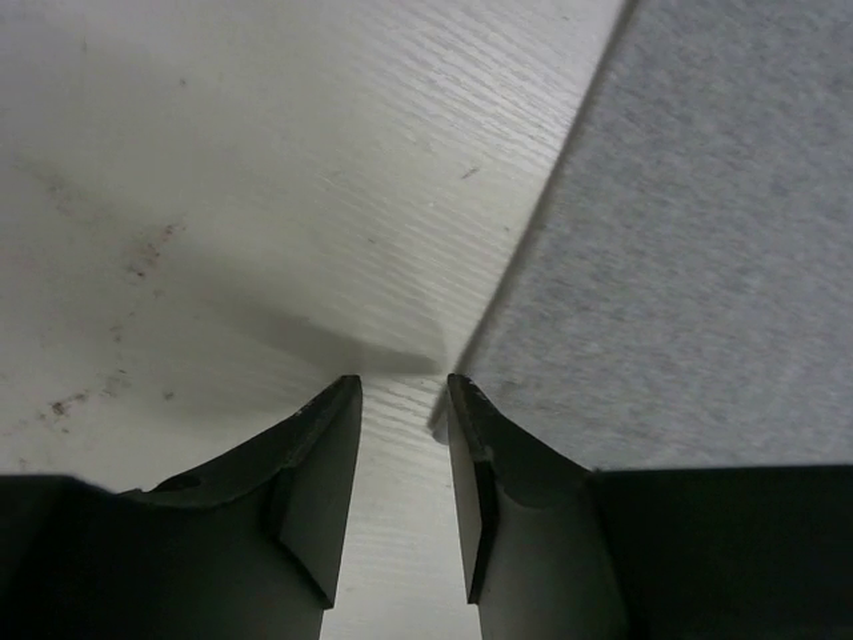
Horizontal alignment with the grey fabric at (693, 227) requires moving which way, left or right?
Right.
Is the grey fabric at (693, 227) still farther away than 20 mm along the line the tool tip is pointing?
Yep.
